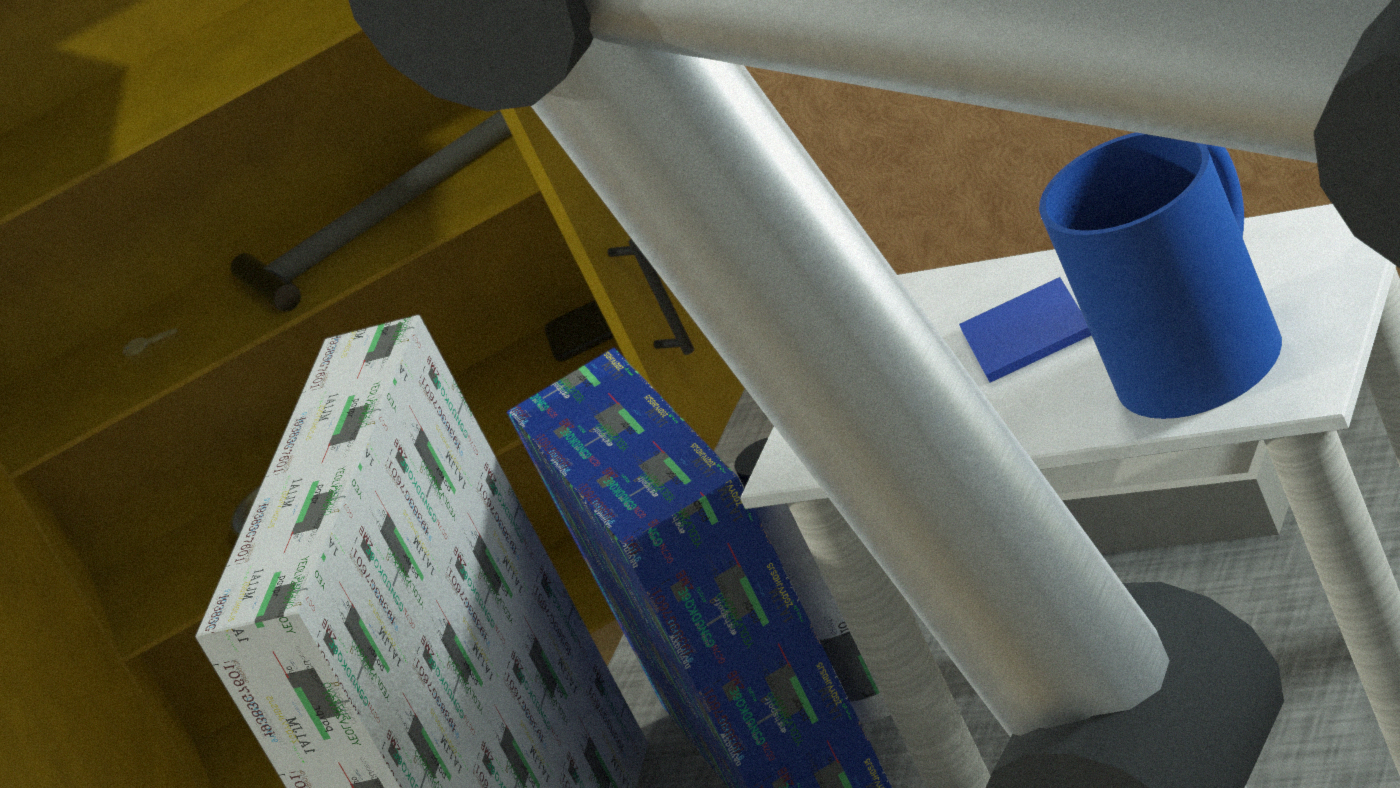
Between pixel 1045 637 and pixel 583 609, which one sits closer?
pixel 1045 637

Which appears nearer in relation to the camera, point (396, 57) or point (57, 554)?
point (396, 57)

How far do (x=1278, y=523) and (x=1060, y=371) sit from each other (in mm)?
281

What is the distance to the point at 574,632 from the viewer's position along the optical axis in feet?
6.365

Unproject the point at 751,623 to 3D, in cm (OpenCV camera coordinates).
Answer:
(2.4, 10.9, 181.4)

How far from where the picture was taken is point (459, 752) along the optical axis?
178.9 cm

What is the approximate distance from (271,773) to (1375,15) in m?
2.727

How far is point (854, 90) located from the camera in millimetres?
2194

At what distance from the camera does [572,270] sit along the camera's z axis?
3808mm

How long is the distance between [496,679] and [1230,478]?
0.383m

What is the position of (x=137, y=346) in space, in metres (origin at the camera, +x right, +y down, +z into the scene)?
(-0.532, -0.045, 3.615)

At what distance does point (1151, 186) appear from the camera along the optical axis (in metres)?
1.641

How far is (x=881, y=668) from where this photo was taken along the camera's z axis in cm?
175.2

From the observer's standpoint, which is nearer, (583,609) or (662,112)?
(662,112)

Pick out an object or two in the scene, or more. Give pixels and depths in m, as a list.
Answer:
- mug (1163, 272): 1.581 m

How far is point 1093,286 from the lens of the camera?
62.85 inches

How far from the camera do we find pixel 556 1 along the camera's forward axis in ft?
4.317

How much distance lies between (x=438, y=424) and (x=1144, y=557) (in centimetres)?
37.6
